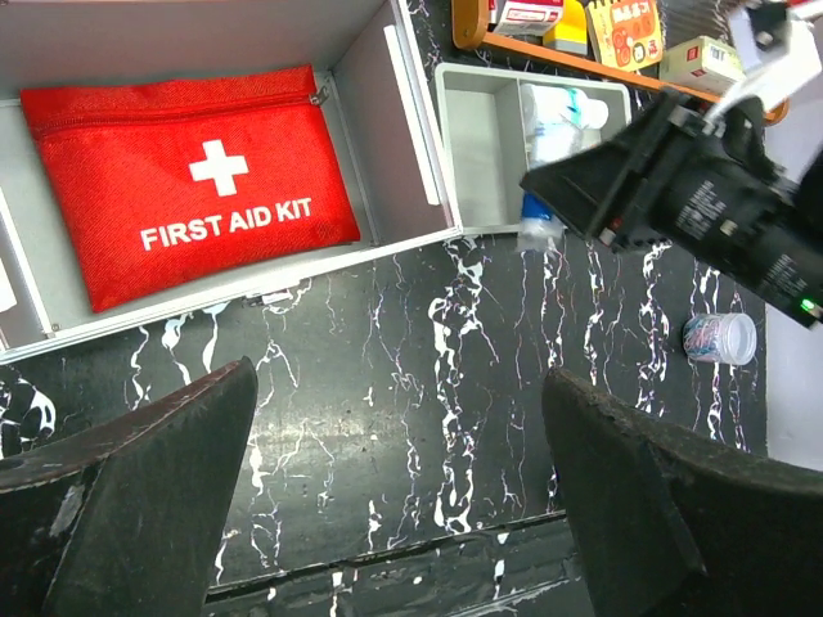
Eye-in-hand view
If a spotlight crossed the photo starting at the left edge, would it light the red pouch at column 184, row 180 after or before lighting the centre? before
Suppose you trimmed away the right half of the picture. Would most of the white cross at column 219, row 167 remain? yes
